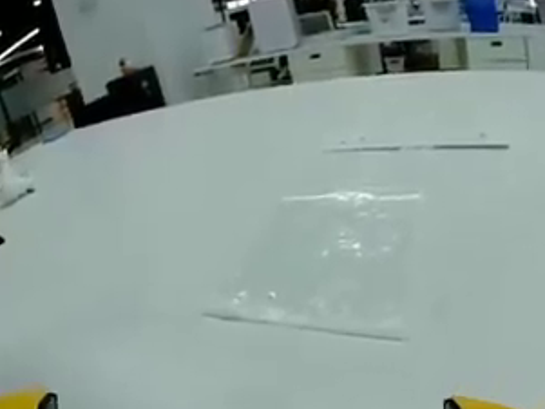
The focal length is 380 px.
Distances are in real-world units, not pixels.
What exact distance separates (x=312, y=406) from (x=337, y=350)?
0.165 ft

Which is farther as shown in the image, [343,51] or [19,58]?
[19,58]

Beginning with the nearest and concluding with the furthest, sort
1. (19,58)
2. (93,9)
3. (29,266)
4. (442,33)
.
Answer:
1. (29,266)
2. (442,33)
3. (93,9)
4. (19,58)

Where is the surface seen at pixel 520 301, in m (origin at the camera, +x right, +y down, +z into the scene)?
(0.198, 0.075, 0.249)

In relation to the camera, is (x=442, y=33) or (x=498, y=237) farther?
(x=442, y=33)

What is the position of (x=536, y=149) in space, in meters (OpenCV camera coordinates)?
(0.395, -0.083, 0.465)

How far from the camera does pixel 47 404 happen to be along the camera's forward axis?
0.263 feet

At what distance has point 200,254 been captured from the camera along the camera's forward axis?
0.42 meters

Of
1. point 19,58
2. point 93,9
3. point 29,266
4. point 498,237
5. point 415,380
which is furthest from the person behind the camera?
point 19,58

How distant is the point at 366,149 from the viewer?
0.58 m

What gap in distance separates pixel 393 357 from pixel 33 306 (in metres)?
0.39

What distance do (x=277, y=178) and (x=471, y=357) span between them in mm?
385

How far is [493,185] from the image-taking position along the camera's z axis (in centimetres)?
41.0

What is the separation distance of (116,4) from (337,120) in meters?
2.31

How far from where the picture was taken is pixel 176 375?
265mm

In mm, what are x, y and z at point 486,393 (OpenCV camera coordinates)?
(138, 118, 193)

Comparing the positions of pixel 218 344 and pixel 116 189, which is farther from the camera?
pixel 116 189

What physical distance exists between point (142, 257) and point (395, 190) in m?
0.32

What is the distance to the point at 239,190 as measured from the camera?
1.785 feet

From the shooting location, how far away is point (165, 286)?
373 millimetres

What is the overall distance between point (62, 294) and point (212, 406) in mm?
263

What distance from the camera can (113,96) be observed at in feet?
7.98

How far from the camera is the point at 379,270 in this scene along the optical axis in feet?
1.07
